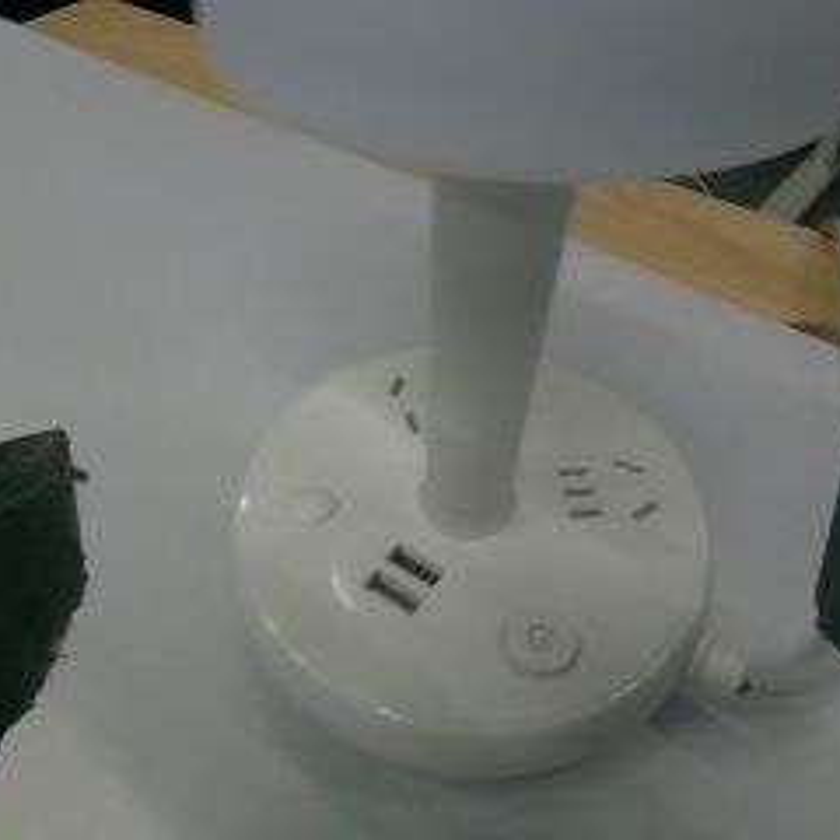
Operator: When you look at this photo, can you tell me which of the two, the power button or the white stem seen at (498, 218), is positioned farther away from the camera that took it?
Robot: the power button
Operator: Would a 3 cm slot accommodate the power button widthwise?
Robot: yes
